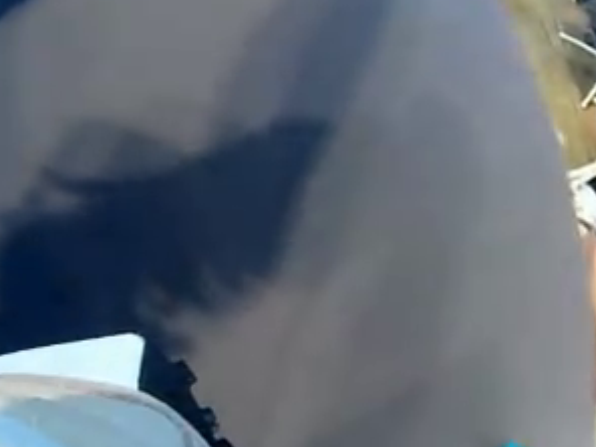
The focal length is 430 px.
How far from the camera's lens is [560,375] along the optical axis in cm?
46.7

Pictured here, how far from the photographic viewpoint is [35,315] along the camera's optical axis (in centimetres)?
25.7

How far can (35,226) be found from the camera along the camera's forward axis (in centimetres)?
26.5

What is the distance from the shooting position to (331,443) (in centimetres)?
33.2

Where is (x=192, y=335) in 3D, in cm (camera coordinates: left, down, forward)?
(7.8, 8.2, 29.9)

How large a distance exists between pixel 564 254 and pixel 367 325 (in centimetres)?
32.5

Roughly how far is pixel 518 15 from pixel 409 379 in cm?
214.3

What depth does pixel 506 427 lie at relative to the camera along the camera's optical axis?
419 millimetres

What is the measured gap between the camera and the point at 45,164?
10.71 inches

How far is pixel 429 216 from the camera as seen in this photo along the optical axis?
0.393 m

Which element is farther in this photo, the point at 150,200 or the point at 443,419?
the point at 443,419

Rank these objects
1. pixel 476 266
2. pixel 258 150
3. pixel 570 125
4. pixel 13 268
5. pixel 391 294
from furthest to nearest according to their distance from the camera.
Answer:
pixel 570 125
pixel 476 266
pixel 391 294
pixel 258 150
pixel 13 268

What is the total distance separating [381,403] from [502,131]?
0.331 meters

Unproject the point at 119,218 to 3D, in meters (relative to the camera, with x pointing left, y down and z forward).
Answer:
(0.127, -0.007, 0.289)

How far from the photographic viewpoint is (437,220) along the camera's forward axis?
1.302 ft

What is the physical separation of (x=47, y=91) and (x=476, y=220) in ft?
1.339

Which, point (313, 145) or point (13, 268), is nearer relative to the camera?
point (13, 268)

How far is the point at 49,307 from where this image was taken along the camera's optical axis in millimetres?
262

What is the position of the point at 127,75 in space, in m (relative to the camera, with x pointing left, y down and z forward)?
(0.127, -0.122, 0.303)

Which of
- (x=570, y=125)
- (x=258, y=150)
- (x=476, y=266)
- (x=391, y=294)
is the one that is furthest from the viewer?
(x=570, y=125)

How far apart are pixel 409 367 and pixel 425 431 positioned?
74 mm

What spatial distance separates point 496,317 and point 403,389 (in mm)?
140

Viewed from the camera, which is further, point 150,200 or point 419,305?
point 419,305
